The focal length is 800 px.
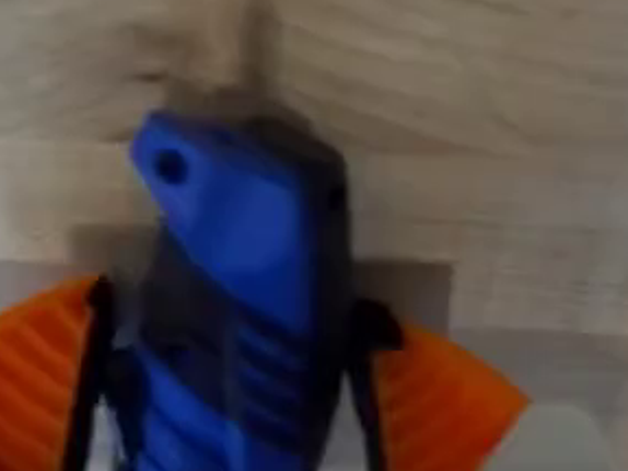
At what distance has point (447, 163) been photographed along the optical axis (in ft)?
0.625

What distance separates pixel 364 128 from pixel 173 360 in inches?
2.69

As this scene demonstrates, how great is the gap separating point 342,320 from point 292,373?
0.017 meters

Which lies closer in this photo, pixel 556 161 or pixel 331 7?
pixel 331 7

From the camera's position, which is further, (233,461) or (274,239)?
(233,461)

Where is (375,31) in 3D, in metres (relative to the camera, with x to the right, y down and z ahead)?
(0.012, -0.043, 0.176)

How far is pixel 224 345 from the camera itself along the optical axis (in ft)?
0.602

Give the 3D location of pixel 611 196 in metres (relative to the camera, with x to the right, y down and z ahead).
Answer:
(0.069, -0.009, 0.199)

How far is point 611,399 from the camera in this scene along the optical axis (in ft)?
0.739

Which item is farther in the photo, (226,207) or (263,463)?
(263,463)

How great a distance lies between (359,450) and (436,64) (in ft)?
0.347

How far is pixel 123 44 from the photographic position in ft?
0.555

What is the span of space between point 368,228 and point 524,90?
0.046m

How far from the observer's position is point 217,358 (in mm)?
182

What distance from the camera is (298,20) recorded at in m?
0.172

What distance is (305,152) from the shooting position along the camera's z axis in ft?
0.599

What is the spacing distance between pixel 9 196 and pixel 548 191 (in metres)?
0.126

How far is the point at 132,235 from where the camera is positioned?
187 mm

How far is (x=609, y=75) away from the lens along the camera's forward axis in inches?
7.37

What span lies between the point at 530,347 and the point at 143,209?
0.106 meters

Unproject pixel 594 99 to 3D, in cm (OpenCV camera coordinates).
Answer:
(6.1, -3.0, 18.9)
